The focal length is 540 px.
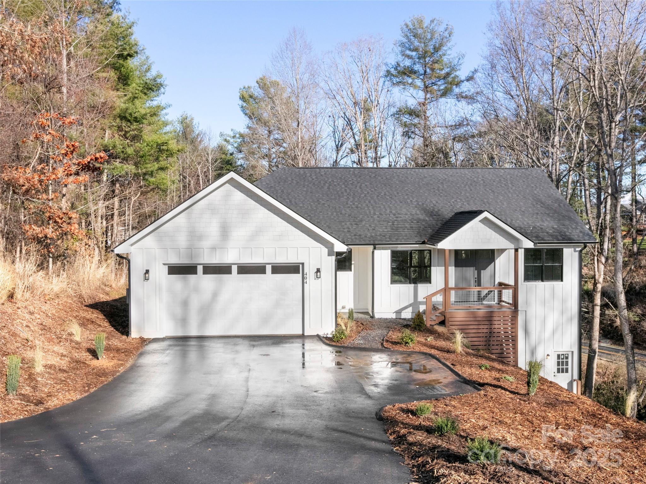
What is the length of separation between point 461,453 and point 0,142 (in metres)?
18.5

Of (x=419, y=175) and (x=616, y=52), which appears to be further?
(x=419, y=175)

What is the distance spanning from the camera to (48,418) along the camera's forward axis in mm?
8484

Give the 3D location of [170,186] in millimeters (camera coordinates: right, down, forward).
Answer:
(-10353, -3809, 36781)

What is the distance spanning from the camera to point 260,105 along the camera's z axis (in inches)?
1708

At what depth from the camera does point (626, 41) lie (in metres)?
16.9

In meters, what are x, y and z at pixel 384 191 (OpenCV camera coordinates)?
(2.37, -1.93, 20.75)

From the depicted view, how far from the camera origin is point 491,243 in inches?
671

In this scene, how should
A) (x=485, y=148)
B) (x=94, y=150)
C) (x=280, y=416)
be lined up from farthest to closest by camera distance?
(x=485, y=148) > (x=94, y=150) > (x=280, y=416)

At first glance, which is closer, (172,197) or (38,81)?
(38,81)

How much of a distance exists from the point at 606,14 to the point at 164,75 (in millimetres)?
26756

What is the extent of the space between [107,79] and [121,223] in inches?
331

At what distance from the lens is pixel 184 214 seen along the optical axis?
601 inches

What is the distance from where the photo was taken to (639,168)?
119 feet

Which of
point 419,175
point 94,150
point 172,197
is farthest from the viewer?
point 172,197

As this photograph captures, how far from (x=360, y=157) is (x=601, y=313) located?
18.4 m

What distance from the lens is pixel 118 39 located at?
29047mm

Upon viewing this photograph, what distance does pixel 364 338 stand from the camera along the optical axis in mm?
15047

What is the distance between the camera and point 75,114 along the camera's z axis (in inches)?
939

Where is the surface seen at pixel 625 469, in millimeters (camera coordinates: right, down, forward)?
(3718, 2798, 6656)

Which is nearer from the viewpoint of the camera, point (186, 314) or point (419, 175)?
point (186, 314)

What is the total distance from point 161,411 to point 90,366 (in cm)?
384

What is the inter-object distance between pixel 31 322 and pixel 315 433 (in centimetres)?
888
